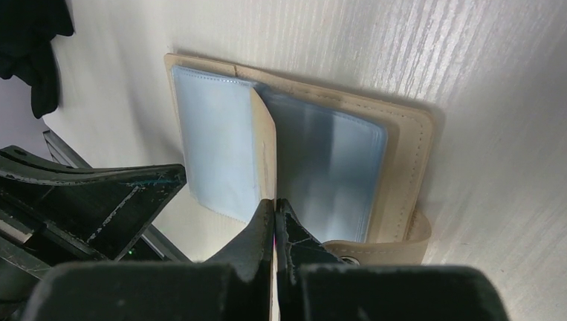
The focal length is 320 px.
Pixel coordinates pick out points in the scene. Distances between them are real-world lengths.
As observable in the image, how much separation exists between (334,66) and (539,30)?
6.5 centimetres

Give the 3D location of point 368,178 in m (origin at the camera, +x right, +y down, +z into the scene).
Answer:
(0.035, 0.008, 0.132)

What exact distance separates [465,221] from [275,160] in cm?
8.1

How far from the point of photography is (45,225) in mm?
193

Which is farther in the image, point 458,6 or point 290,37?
point 290,37

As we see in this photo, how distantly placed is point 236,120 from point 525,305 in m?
0.146

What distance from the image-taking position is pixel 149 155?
28.5 centimetres

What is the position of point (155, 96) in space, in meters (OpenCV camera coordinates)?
(-0.094, -0.047, 0.235)

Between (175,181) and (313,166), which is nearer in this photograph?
(313,166)

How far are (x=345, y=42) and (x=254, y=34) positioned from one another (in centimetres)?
4.8

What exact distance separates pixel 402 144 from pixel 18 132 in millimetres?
620

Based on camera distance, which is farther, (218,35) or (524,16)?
(218,35)

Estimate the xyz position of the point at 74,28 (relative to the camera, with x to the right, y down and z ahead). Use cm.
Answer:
(-18.4, -11.6, 28.1)

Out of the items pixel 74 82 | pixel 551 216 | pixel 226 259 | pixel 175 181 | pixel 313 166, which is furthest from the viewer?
pixel 74 82

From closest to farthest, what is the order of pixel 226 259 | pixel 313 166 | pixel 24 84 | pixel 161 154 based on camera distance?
pixel 226 259, pixel 313 166, pixel 161 154, pixel 24 84

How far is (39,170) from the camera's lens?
0.666 feet

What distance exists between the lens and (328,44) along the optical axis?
0.420ft

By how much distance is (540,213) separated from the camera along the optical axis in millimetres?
102

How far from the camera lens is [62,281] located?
3.2 centimetres

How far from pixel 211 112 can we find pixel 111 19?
127 mm

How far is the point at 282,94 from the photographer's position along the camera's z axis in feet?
0.483

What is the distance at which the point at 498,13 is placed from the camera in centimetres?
9.0

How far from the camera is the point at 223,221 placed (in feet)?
0.797
